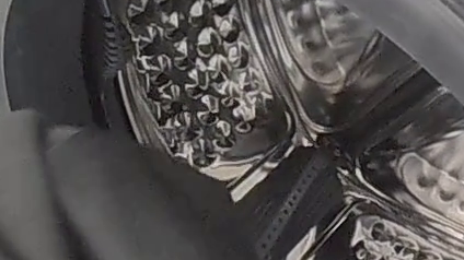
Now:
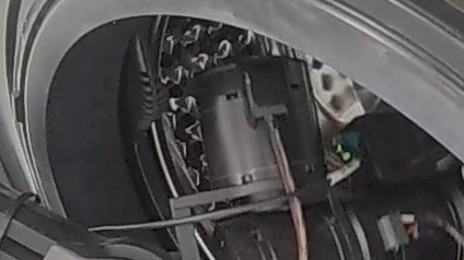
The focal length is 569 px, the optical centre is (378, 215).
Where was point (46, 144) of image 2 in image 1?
[5, 84]
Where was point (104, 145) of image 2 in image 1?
[66, 92]
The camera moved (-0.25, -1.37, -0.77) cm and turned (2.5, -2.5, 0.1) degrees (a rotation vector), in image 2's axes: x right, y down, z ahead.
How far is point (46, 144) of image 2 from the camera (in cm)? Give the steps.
Same point in image 1: (5, 84)
Lens distortion: too large to triangulate
Estimated depth ≈ 23.2 cm
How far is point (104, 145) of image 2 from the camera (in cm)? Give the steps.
Same point in image 1: (66, 92)
Lens distortion: too large to triangulate
Estimated depth ≈ 27.6 cm
